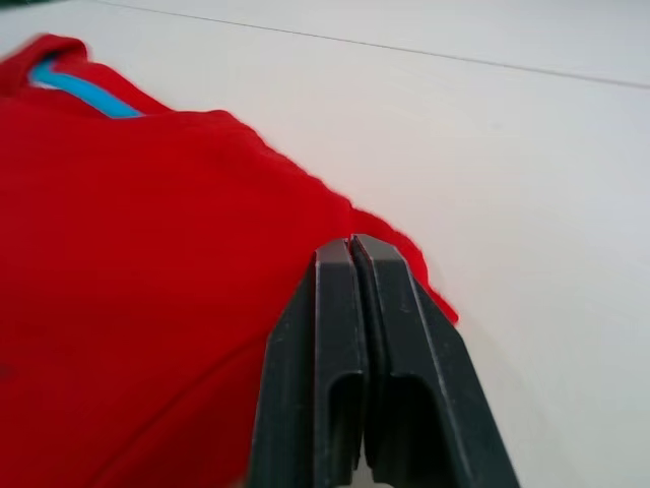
Along the optical axis, what's the offset from the point at 447,340 to the point at 271,187? No need to be exact. Reply in plain English.

Roughly 8 centimetres.

